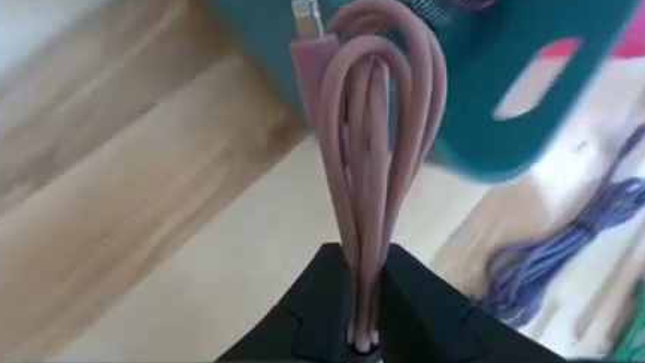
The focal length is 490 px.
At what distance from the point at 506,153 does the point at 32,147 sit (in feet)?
0.484

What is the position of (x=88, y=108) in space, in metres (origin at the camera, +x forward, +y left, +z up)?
(0.152, 0.074, 0.023)

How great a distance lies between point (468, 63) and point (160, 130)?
0.129 m

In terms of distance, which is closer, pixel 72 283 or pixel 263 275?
pixel 72 283

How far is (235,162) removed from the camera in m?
0.180

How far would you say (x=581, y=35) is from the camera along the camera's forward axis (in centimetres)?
17.6

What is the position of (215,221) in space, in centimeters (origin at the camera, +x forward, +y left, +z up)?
(17.6, 3.9, -1.5)

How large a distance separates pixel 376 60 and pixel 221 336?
12.8 centimetres

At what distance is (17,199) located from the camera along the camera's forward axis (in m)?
0.142

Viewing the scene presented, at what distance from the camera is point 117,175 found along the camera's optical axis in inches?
6.20

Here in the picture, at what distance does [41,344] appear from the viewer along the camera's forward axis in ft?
0.480

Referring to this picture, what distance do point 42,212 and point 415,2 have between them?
0.157 meters

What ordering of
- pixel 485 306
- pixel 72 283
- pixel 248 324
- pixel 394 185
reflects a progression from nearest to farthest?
pixel 394 185, pixel 72 283, pixel 248 324, pixel 485 306

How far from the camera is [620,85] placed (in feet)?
1.080

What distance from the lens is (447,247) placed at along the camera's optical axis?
242 millimetres

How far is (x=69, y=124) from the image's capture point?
14.9 centimetres

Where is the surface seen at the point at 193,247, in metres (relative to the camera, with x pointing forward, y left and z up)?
(0.172, 0.046, -0.023)

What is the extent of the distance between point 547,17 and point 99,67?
0.165 meters

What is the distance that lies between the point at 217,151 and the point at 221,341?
7.0 centimetres

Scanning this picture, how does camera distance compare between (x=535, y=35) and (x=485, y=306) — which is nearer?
(x=535, y=35)

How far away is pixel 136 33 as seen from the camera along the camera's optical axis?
160 millimetres

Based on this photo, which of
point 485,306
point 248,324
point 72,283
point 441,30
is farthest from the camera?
point 485,306

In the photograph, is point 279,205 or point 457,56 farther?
point 457,56
